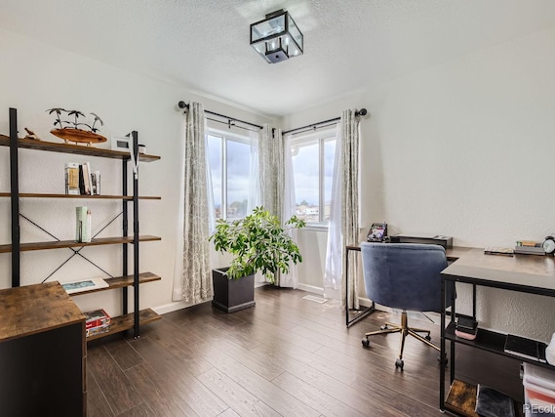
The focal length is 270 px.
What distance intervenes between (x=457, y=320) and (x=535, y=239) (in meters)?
1.12

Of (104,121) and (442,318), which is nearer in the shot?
(442,318)

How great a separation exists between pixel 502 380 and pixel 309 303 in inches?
71.8

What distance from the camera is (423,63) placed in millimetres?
2611

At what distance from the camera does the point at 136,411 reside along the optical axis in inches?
59.3

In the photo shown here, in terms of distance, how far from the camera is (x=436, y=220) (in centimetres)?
268

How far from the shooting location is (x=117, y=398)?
1.60 metres

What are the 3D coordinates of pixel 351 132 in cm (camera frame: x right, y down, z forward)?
(84, -86, 313)

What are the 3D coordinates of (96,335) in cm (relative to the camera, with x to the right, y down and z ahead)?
(-145, 101, 216)

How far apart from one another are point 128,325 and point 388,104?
11.0 ft

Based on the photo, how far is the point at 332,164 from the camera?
11.8ft

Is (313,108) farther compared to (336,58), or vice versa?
(313,108)

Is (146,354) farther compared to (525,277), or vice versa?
(146,354)

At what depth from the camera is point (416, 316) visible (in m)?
2.81

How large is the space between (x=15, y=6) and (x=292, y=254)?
2.94 metres

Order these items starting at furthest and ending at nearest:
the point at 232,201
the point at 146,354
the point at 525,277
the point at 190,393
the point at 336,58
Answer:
the point at 232,201 > the point at 336,58 > the point at 146,354 > the point at 190,393 > the point at 525,277

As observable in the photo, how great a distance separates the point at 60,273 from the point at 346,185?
288 centimetres

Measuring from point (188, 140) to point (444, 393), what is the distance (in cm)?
301

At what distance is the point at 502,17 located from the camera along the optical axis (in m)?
1.97

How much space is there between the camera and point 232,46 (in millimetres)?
2271

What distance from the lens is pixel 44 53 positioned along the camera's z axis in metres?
2.20

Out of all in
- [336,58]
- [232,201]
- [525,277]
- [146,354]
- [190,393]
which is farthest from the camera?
[232,201]

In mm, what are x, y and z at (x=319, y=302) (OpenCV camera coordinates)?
(502, 1126, 3304)
